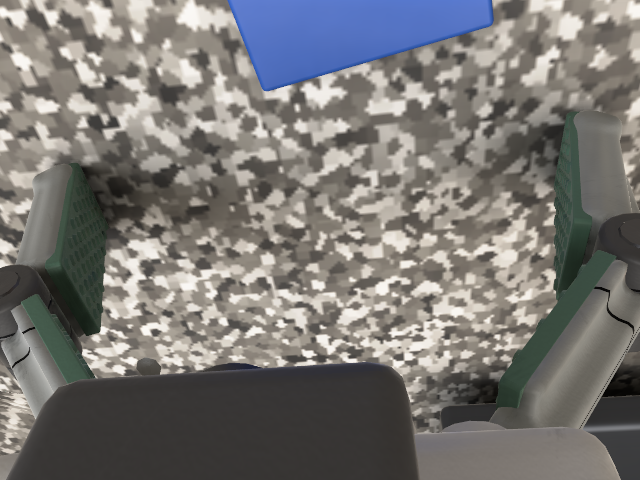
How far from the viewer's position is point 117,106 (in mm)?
145

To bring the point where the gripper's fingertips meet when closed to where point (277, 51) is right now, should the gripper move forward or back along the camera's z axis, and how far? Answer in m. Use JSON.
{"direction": "back", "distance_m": 0.026}

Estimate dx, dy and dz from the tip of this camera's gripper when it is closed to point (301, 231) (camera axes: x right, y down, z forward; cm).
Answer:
(-0.5, 1.7, 1.4)

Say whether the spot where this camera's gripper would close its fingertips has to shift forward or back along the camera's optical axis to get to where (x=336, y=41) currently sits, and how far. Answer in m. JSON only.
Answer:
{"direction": "back", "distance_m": 0.027}

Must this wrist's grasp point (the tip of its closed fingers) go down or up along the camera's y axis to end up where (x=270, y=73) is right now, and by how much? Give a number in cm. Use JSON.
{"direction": "up", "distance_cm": 2.3}

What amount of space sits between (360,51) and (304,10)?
1.7 centimetres

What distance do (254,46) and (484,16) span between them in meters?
0.056

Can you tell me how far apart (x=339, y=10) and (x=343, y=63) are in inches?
0.50

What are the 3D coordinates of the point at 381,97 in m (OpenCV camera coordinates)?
(0.017, -0.038, 0.142)

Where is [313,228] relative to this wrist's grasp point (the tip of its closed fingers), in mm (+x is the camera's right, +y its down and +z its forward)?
(-1, 16, 13)

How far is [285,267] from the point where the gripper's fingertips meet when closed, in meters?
0.040

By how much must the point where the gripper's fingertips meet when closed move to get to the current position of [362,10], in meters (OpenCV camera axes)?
(0.011, -0.035, -0.032)

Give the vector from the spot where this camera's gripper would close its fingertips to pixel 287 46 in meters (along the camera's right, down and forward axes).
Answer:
(-0.007, -0.028, -0.026)

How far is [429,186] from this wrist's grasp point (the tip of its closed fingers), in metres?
0.034

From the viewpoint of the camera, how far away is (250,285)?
0.187m

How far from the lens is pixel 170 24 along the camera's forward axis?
0.429 feet

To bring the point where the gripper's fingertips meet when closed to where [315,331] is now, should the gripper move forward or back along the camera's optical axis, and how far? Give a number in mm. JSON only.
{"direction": "forward", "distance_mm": 44}

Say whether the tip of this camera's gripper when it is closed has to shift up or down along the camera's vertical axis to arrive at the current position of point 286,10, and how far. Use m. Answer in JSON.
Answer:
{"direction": "up", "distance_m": 0.035}

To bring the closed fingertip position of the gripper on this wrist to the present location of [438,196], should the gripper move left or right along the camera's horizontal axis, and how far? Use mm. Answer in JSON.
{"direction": "right", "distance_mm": 37}

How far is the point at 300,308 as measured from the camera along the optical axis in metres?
0.194
